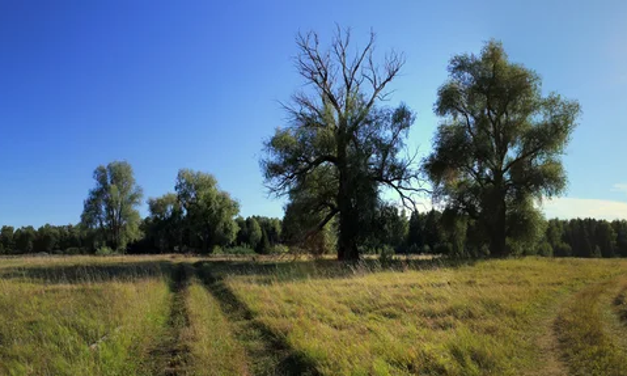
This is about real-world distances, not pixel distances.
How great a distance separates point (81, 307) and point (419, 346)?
28.6ft

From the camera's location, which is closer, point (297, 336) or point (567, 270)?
point (297, 336)

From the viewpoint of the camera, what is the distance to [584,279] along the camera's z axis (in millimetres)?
17055

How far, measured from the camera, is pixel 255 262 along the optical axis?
31.3 meters

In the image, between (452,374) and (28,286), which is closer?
(452,374)

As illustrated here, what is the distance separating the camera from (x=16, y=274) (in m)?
21.5

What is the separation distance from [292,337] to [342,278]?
10.0m

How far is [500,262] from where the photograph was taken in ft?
79.5

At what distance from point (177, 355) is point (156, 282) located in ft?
34.7

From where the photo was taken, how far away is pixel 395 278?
15922 millimetres

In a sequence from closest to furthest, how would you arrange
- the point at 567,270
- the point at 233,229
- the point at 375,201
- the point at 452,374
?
the point at 452,374 → the point at 567,270 → the point at 375,201 → the point at 233,229

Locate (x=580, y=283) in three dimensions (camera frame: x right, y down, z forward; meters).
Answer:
(11.69, 4.18, 15.86)

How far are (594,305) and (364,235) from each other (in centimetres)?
1829

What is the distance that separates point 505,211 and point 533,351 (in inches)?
1148

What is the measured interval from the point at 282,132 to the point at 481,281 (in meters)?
20.3

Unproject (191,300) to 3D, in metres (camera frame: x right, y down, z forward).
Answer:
(-3.99, 3.73, 12.61)

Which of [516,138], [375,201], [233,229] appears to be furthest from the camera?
[233,229]

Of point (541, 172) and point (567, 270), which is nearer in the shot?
point (567, 270)

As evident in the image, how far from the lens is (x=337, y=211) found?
3042cm

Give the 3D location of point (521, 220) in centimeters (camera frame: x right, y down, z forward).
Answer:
(1806, 286, 3192)

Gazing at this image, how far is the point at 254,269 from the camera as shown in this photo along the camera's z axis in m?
24.0

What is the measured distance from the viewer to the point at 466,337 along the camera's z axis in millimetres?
6967

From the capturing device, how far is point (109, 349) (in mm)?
6818
